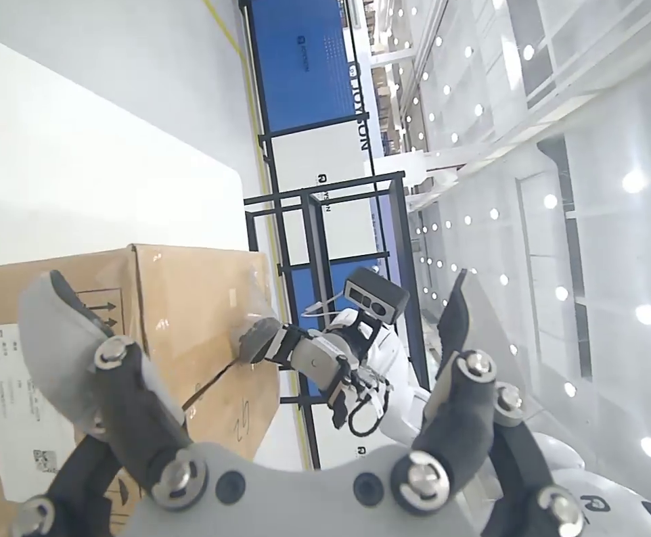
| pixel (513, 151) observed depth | 4.779 m |
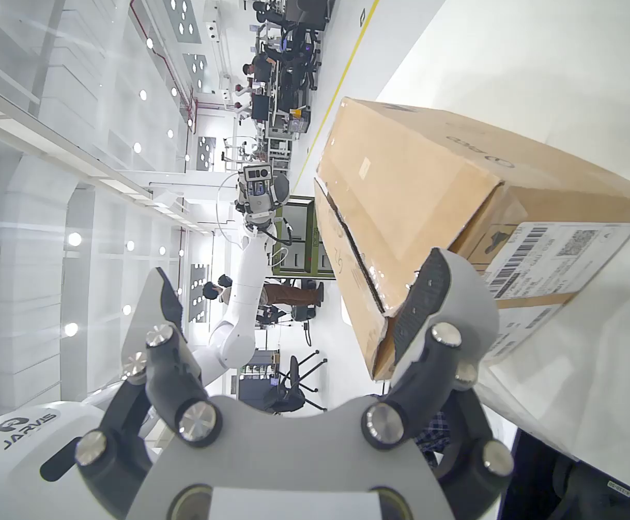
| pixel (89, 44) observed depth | 3.195 m |
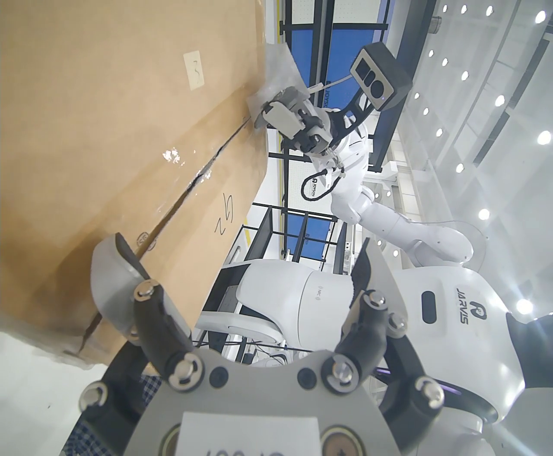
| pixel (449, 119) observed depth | 4.064 m |
